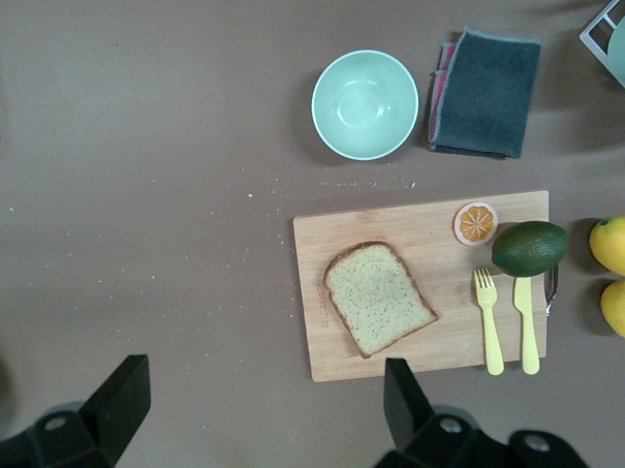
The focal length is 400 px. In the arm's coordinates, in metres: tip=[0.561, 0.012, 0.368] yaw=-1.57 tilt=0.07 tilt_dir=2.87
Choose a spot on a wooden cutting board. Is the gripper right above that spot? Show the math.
Wooden cutting board: at (442, 263)
Spot straight below the gripper: (290, 217)
Error right in the image ≈ 0.198 m
Error up in the image ≈ -0.062 m
Image right, in the arm's axes = (cos(yaw), sin(yaw)) = (cos(-1.57), sin(-1.57)) = (0.001, -1.000)
Image up, in the arm's axes = (-sin(yaw), cos(yaw)) = (1.000, 0.001)
Move = error right · image right + error up · image up = 0.198 · (0.001, -1.000) + (-0.062) · (1.000, 0.001) = (-0.062, -0.198) m
New position = tip + move = (0.561, 0.012) + (-0.062, -0.198) = (0.499, -0.186) m
Length of the move = √((-0.062)² + (-0.198)²) = 0.207 m
Lined up (within 0.02 m)? 0.207 ≥ 0.02, so no
